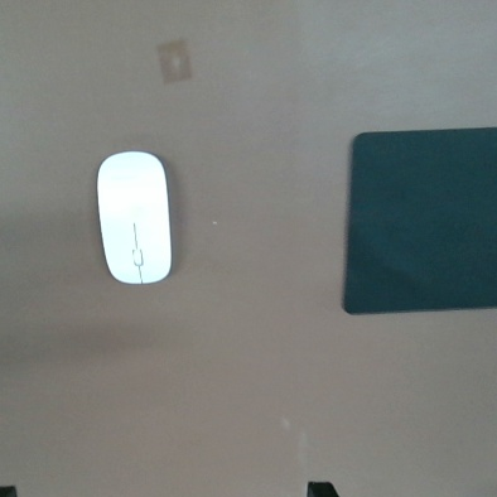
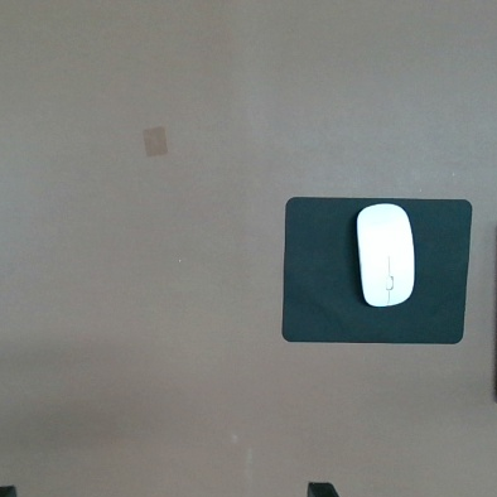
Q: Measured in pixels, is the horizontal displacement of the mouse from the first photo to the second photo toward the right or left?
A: Right.
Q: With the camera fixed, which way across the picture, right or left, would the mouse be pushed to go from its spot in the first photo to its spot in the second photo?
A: Right.
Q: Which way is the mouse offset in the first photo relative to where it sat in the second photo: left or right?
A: Left.
